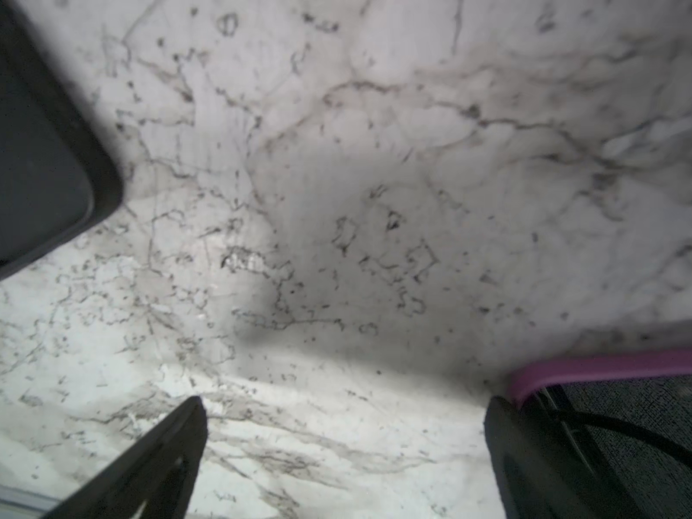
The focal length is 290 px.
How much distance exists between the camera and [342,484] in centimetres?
12.7

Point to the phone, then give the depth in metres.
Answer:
[640,360], 0.087 metres

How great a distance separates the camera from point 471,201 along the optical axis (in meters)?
0.076

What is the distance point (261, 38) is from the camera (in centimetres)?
6.8

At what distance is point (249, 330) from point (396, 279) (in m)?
0.053

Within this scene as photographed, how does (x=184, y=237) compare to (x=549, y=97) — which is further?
(x=184, y=237)

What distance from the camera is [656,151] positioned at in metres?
0.067

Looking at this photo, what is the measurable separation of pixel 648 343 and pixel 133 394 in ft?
0.597

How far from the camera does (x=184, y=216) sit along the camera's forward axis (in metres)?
0.088

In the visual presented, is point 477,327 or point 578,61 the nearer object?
point 578,61

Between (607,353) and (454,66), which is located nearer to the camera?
(454,66)

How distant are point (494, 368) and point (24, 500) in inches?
9.95

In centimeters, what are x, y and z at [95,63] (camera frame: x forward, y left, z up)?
(7.4, 6.5, 4.8)

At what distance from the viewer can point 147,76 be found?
0.242 feet

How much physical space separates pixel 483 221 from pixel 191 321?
0.099 meters

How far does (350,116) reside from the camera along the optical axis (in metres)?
0.072

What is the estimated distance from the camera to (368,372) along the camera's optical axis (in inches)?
4.03

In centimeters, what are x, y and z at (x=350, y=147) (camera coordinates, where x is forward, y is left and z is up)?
(7.5, -0.1, 2.7)
